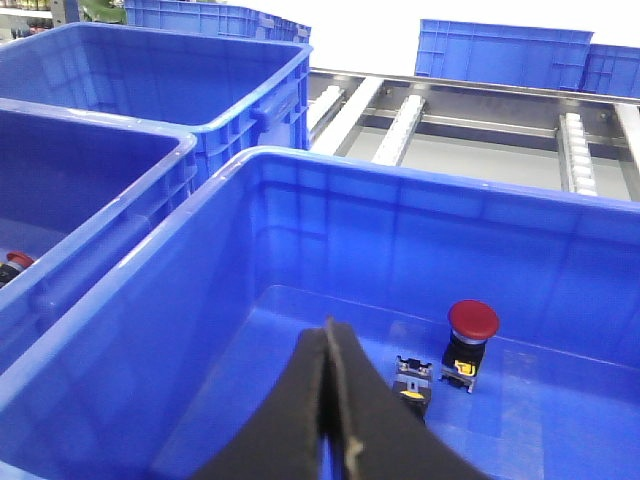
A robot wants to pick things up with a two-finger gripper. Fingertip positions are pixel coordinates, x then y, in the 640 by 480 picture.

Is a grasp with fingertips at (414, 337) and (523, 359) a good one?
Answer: Yes

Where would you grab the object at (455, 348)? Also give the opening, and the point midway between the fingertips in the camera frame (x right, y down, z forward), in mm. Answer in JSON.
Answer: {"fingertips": [[431, 331], [506, 355]], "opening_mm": 59, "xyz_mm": [115, 90, 393]}

